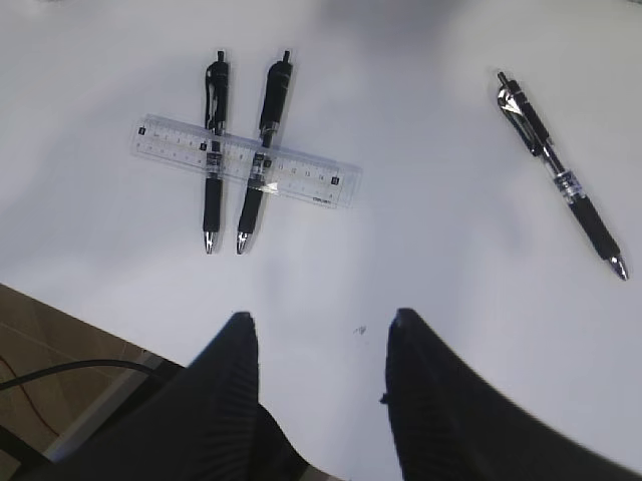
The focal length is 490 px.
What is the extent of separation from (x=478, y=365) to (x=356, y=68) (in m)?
0.21

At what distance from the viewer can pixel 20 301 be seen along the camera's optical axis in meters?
1.48

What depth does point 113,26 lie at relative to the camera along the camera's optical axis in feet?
1.27

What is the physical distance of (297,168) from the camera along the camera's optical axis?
0.34 m

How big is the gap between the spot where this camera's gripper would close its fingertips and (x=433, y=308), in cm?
21.5

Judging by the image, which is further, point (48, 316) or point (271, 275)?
point (48, 316)

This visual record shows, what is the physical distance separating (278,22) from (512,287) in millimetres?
244

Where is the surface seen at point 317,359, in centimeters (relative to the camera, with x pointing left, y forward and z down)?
(0.4, 33.7, 9.4)

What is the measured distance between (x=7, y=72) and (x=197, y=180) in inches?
7.74

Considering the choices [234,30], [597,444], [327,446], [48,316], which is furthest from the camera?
[48,316]

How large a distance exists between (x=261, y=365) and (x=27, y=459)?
36.2cm

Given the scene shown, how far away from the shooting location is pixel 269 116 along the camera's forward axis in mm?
346

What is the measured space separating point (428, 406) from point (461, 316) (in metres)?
0.25

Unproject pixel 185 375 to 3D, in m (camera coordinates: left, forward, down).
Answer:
(0.024, 0.087, 0.027)

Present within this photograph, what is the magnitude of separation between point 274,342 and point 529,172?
20.3 cm

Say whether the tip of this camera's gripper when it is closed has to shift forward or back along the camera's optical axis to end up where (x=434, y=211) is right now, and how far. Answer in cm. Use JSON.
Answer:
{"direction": "forward", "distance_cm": 20.4}

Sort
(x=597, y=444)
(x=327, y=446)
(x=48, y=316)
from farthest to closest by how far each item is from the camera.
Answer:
(x=48, y=316) > (x=327, y=446) > (x=597, y=444)

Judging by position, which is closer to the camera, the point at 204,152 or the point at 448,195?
the point at 448,195

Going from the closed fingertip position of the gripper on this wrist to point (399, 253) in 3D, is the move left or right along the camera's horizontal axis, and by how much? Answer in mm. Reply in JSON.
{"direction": "right", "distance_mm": 52}

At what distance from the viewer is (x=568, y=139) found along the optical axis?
0.31 metres

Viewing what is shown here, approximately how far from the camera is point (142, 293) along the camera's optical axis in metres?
0.37

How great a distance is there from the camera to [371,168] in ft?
1.10

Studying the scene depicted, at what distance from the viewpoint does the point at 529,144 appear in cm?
30.9

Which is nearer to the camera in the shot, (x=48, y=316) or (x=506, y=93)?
(x=506, y=93)

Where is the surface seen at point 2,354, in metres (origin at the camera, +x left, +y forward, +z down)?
(0.970, 1.502, 0.403)

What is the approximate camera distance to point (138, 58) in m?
0.38

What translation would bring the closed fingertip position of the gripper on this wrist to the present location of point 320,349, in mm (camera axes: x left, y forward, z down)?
(1, 216, 62)
